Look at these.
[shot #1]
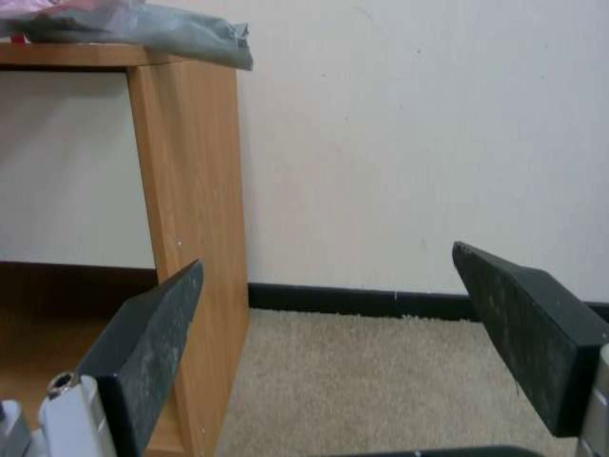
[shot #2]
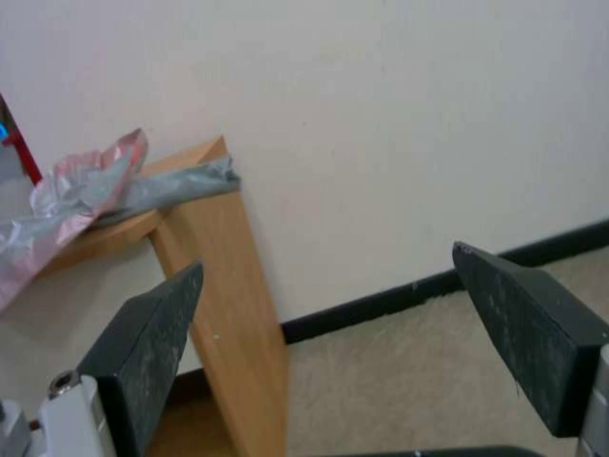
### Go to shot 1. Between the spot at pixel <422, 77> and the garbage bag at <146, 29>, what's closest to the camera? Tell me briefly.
Should be the garbage bag at <146, 29>.

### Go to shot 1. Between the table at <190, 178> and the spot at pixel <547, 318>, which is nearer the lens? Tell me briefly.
The spot at pixel <547, 318> is closer to the camera.

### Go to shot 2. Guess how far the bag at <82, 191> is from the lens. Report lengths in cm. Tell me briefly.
Roughly 36 cm.

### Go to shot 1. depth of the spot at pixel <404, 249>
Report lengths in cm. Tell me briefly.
74 cm, roughly.

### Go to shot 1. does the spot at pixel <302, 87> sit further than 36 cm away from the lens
Yes.

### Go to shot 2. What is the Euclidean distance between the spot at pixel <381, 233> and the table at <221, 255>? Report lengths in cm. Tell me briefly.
It's about 43 cm.

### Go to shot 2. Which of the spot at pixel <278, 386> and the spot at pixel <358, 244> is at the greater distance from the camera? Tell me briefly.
The farther one is the spot at pixel <358, 244>.

